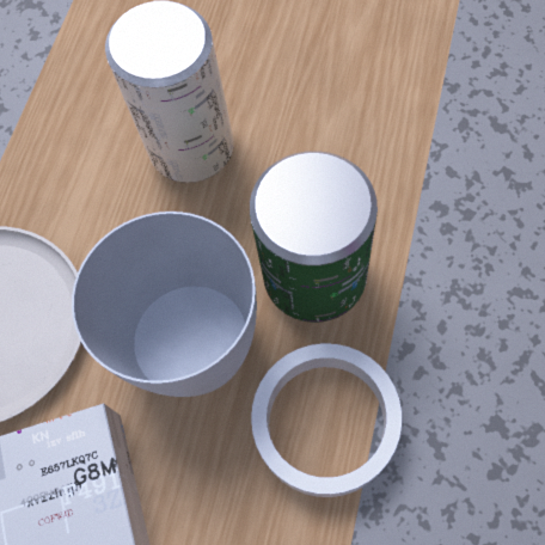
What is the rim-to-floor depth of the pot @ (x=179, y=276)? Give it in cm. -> 8.9cm
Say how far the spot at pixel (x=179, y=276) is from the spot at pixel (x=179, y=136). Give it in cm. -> 9.5cm
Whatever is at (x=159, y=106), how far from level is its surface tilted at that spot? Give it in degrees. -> 90 degrees
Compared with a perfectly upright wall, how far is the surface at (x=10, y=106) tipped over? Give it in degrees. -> 90 degrees
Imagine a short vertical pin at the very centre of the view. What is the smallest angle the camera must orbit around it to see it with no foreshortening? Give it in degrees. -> 67 degrees
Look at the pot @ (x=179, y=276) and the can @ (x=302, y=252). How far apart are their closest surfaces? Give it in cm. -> 0.9cm
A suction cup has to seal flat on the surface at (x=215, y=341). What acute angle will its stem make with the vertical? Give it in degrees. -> 0 degrees
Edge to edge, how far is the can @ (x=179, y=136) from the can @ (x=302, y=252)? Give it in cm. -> 7.4cm
